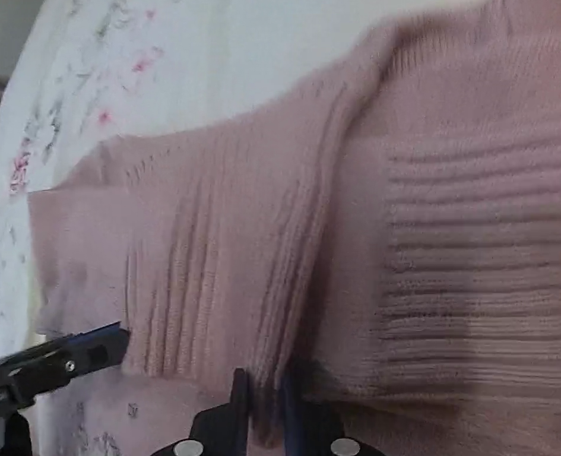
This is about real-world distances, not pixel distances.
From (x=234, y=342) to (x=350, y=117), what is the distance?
0.347 feet

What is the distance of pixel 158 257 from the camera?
19.6cm

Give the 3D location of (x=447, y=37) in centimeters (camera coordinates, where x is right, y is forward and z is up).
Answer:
(7.1, 13.1, 8.5)

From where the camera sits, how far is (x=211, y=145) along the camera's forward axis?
199 mm

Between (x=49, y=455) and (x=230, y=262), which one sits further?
(x=49, y=455)

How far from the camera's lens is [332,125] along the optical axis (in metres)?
0.14

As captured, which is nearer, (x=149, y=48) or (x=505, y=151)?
(x=505, y=151)

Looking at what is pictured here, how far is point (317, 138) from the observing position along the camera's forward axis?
144 millimetres

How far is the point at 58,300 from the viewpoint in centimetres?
27.9

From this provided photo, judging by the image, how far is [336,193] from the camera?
0.447 ft

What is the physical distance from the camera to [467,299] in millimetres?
107

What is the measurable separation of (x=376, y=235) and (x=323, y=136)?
0.148 feet

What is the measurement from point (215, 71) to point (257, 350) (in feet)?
0.62

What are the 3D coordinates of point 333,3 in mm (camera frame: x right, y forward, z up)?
(31, 181, 131)

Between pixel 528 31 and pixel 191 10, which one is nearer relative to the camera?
pixel 528 31

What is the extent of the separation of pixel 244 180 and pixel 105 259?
139 millimetres

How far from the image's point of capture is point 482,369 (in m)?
0.10

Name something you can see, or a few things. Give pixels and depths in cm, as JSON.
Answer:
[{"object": "ribbed sleeve", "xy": [241, 261], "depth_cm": 15.8}]
